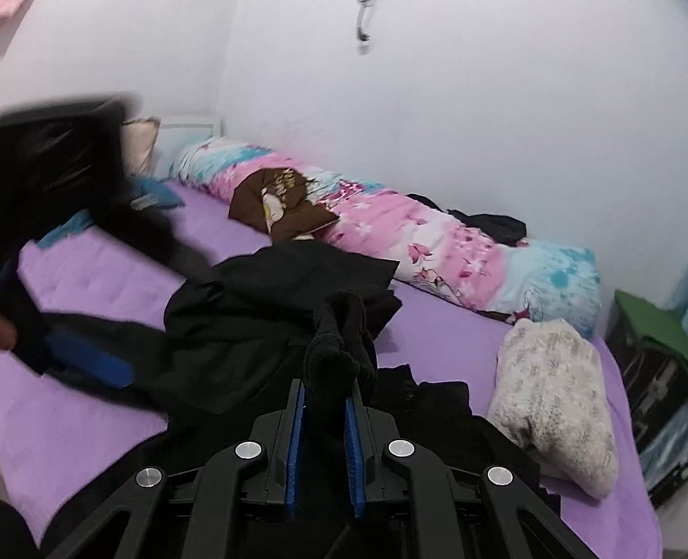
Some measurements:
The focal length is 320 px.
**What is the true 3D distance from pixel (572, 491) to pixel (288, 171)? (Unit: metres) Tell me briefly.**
Somewhere around 1.29 metres.

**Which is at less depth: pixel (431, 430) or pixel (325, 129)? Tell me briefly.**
That's pixel (431, 430).

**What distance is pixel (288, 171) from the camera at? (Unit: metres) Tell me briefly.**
It's about 1.21 metres away.

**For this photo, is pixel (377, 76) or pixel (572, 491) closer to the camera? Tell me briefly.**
The nearer one is pixel (572, 491).

